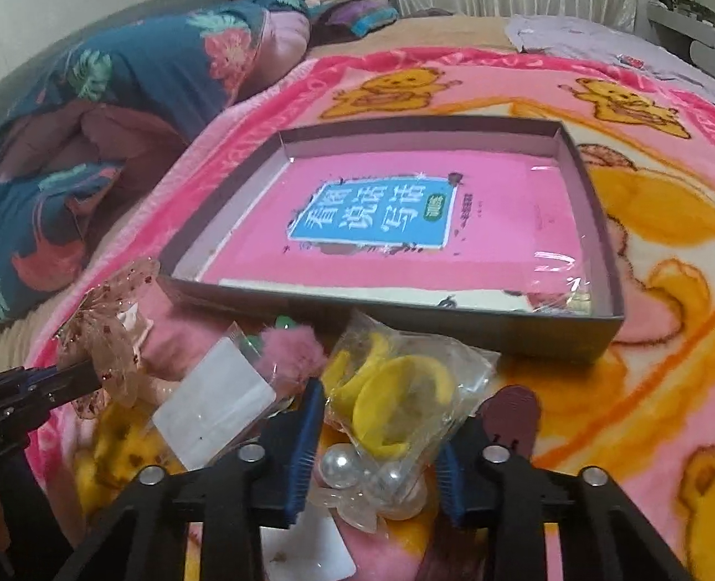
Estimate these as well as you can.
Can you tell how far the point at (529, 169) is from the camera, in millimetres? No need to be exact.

Its depth is about 261 mm.

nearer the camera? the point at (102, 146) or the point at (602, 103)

It looks like the point at (602, 103) is nearer.

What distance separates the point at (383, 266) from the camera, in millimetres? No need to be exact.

220 mm or so.

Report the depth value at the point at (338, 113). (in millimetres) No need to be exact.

It's 441 mm away.

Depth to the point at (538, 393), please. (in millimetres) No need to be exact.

The point at (538, 393) sits about 144 mm away.

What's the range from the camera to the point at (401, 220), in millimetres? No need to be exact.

I'd estimate 245 mm.

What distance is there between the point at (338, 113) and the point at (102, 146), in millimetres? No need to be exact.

Around 450 mm.

